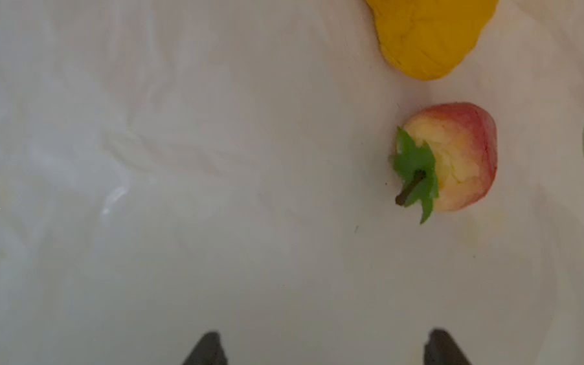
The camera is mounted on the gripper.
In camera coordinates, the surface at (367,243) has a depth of 22.6 centimeters.
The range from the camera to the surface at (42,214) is 14.3 centimeters.
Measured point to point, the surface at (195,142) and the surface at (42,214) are 5.3 centimeters apart.
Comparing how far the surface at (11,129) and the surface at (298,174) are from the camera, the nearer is the surface at (11,129).
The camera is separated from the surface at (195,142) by 17.0 centimeters.
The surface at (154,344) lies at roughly 16.6 centimeters from the camera.
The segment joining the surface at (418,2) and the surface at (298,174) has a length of 9.2 centimeters.
